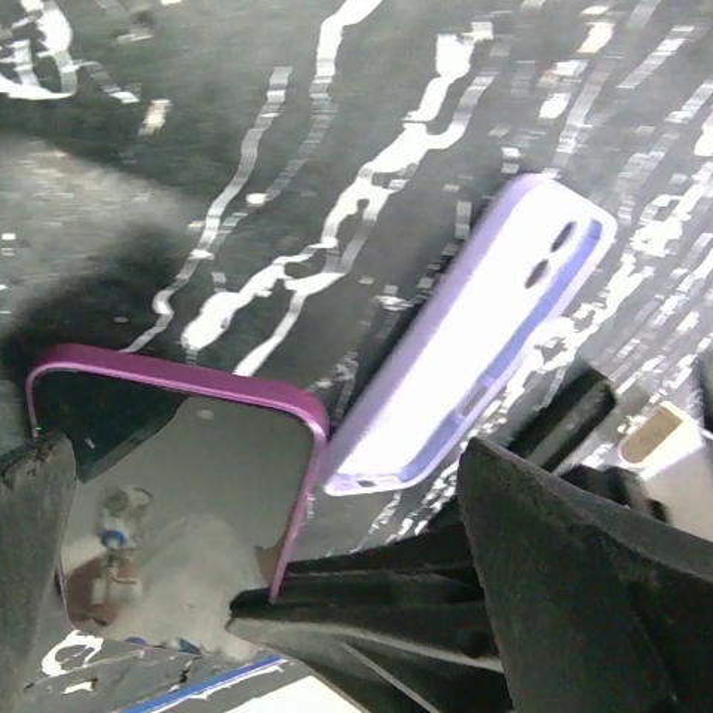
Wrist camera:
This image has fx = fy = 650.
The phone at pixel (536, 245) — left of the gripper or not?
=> No.
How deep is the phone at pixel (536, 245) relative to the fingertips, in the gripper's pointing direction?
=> Approximately 11.6 cm.
